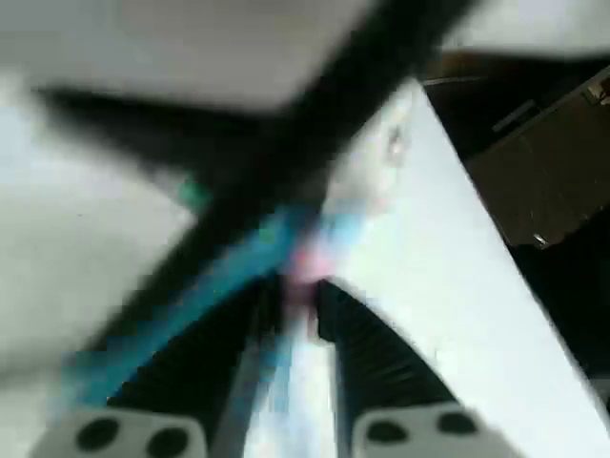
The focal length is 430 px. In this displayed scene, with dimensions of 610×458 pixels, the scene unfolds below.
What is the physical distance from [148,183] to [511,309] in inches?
13.16

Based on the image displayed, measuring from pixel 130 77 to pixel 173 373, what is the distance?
10.61 inches

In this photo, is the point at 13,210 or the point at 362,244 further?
the point at 362,244

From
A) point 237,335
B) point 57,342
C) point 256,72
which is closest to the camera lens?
point 237,335

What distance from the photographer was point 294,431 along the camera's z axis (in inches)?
11.25

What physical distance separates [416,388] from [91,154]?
26.8 cm

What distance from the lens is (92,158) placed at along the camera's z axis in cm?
28.2

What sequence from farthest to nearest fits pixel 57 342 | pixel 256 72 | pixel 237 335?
pixel 256 72 > pixel 57 342 > pixel 237 335

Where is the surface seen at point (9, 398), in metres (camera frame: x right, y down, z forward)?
(-0.163, 0.090, 0.228)

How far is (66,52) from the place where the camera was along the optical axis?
0.291 m

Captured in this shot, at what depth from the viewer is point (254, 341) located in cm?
11.3

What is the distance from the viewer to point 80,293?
257mm

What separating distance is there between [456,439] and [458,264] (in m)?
0.332

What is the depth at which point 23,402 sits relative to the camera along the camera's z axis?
231mm

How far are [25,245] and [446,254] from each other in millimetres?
318

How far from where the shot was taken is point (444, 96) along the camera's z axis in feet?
5.326

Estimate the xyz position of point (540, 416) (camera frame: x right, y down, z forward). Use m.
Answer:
(0.200, 0.165, 0.381)

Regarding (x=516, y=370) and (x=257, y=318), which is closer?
(x=257, y=318)

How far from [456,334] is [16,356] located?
313 millimetres

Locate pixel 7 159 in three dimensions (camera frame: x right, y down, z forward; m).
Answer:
(-0.186, -0.042, 0.260)

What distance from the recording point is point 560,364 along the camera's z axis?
16.17 inches

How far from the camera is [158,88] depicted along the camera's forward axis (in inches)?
12.14

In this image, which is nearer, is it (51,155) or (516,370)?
(51,155)
